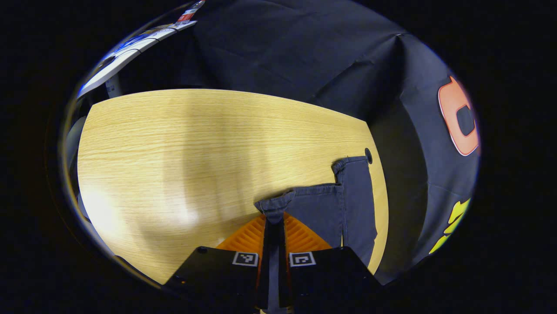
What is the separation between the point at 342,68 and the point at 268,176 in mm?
542

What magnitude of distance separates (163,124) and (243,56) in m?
0.505

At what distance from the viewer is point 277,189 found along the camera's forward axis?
0.528 feet

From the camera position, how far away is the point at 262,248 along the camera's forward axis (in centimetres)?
7.6

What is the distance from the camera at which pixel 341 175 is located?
0.224 metres

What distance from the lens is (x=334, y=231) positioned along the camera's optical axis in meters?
0.174

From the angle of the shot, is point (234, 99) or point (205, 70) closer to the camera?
point (234, 99)

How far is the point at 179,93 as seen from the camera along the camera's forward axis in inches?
5.01

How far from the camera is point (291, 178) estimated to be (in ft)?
0.577

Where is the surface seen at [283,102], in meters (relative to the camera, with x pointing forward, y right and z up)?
(0.216, 0.011, 0.108)

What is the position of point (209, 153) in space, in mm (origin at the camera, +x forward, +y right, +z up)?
(133, -71, 7)

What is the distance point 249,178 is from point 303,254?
10.5cm

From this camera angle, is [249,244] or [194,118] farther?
[194,118]

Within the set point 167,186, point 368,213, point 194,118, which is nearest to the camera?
point 167,186

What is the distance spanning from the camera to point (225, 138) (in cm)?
14.7

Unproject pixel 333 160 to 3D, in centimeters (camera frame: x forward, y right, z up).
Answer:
(23.4, 9.9, -0.2)

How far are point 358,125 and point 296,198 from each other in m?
0.353

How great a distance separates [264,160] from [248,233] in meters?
0.096

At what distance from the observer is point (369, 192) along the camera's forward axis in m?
0.277

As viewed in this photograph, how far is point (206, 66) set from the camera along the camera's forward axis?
43.1 cm

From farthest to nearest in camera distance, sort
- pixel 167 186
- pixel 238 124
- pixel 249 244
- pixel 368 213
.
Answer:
pixel 368 213
pixel 238 124
pixel 167 186
pixel 249 244

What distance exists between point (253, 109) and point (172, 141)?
11.6 cm

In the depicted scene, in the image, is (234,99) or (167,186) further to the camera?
(234,99)
